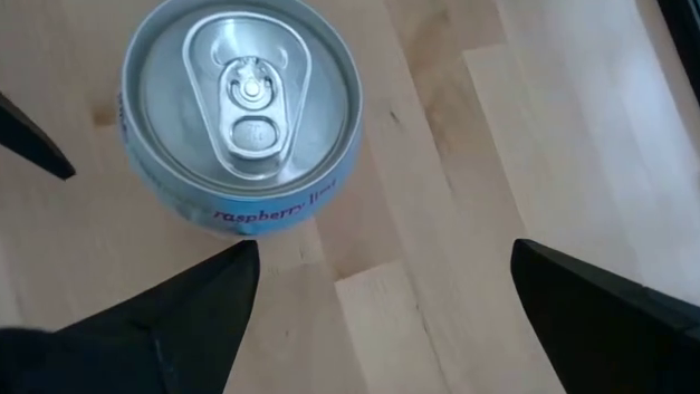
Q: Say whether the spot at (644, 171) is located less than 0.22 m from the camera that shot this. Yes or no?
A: no
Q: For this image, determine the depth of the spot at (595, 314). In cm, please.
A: about 7.6 cm
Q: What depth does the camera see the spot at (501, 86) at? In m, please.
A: about 0.271 m
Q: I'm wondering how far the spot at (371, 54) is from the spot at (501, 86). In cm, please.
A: about 10.4 cm
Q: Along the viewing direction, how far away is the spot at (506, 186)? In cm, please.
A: about 25.7 cm
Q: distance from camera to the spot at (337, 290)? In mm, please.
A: about 210 mm
